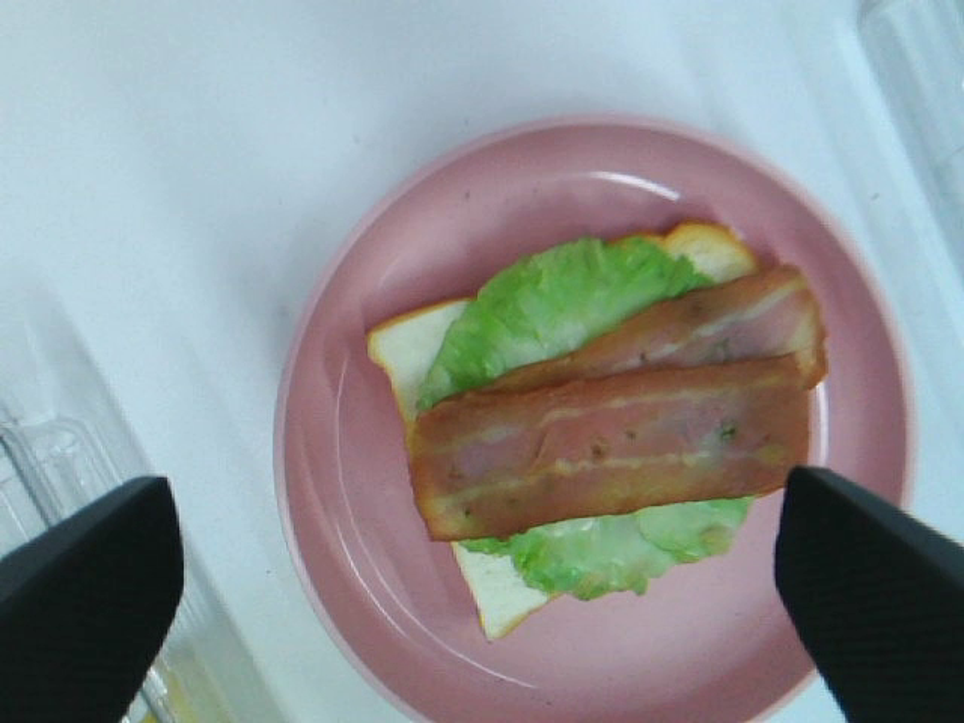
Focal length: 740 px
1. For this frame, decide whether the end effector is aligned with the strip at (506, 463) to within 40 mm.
Nope
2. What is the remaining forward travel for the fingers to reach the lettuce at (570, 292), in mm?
124 mm
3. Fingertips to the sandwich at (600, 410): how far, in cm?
12.1 cm
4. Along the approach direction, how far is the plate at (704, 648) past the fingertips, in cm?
10.6 cm
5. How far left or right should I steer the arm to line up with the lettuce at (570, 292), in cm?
3.1 cm to the right
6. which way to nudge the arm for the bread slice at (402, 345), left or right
Left
